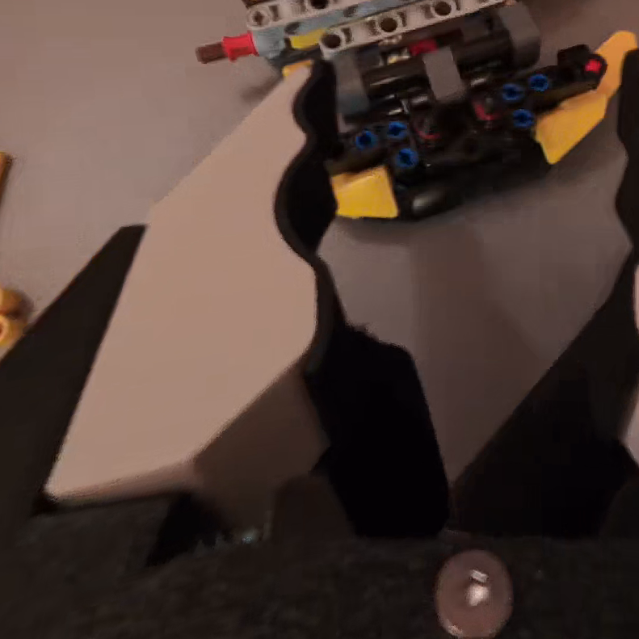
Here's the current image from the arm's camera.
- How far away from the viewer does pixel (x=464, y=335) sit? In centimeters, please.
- Pixel (x=464, y=335) sits about 17.7 centimeters away.
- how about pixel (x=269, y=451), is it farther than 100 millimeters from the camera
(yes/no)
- no
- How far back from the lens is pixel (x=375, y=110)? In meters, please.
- 0.165 meters from the camera.
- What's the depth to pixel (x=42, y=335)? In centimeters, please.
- Roughly 8.8 centimeters.
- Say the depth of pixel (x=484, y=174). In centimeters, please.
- Its depth is about 16.5 centimeters.
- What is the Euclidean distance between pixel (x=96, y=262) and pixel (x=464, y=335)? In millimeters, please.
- Somewhere around 106 millimeters.
